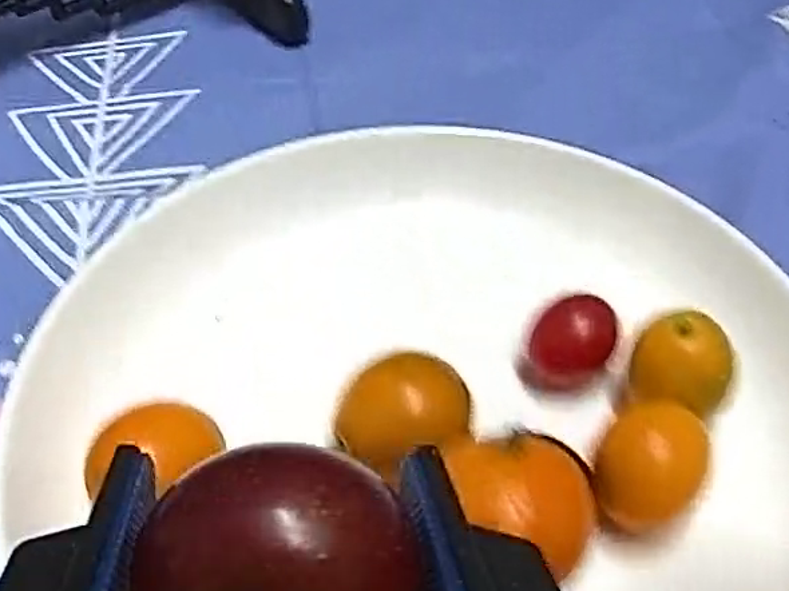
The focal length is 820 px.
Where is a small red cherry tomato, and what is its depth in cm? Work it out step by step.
Pixel: (574, 334)
Opposite edges: (552, 393), (589, 293)
Apparent size = √((589 - 552)² + (393 - 293)²) = 107 px
Real size ≈ 3.3 cm
Depth = focal length · real size / apparent size = 820 · 3.3 / 107 = 25.3 cm
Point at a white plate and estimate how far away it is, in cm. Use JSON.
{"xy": [286, 258], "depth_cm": 28.5}
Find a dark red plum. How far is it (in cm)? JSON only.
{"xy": [280, 579], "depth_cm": 9.0}
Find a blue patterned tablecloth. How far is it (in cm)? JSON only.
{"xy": [621, 31], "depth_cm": 40.3}
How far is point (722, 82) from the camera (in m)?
0.362
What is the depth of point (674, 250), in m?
0.263
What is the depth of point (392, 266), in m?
0.285
